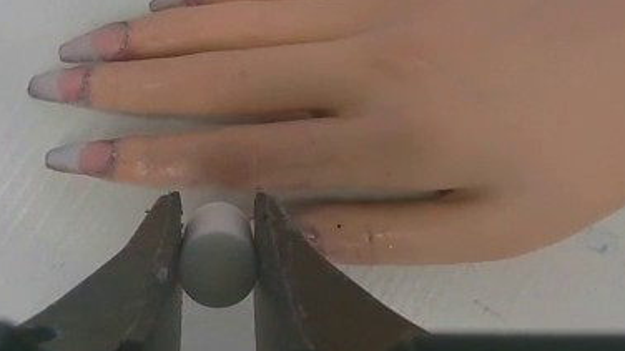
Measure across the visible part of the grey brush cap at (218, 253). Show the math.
Physical size ≈ 2.2 cm
Endpoints: (218, 202), (218, 308)
Size in pixels = 308 - 202 = 106 px
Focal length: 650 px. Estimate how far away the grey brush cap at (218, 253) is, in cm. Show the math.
Depth = focal length × physical size / size in pixels = 650 × 2.2 / 106 = 13.5 cm
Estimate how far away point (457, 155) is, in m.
0.155
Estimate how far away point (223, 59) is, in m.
0.170
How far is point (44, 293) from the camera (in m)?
0.182
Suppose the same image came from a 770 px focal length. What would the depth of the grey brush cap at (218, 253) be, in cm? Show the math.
Depth = focal length × physical size / size in pixels = 770 × 2.2 / 106 = 16.0 cm
